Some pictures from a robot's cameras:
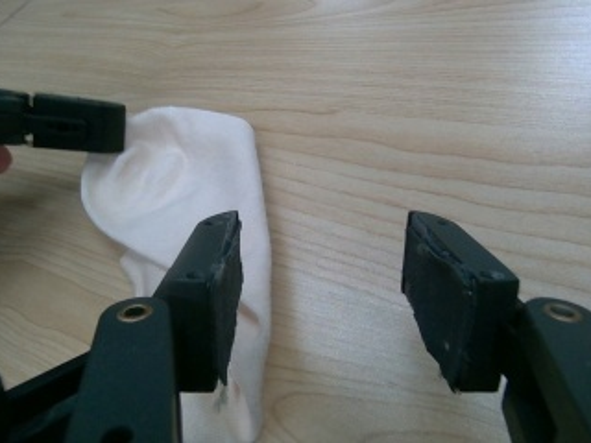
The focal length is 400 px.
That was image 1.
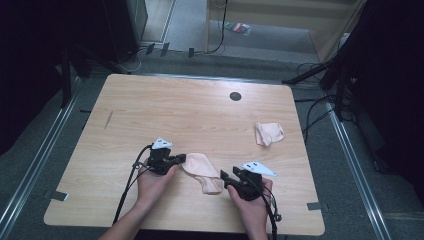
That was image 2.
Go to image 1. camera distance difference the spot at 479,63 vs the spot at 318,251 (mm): 30
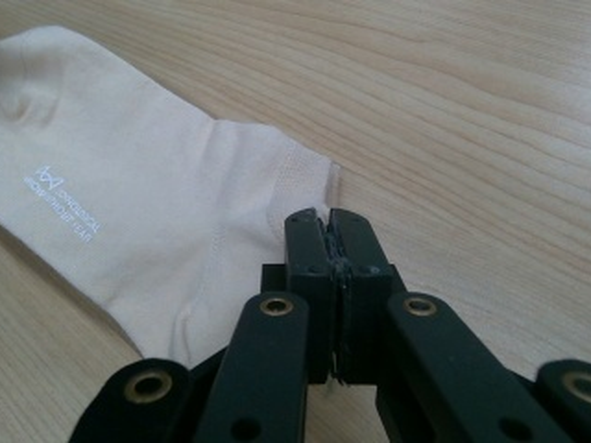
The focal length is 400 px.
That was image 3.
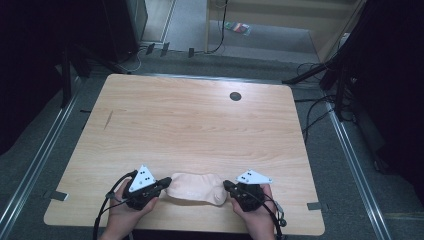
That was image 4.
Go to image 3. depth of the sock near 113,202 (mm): 160
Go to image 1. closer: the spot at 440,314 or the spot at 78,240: spot at 440,314
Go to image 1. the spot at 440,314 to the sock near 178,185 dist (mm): 141
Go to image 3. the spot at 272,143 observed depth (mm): 162
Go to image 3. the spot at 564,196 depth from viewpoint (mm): 143
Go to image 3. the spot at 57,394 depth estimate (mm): 136
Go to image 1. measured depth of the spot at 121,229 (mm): 183
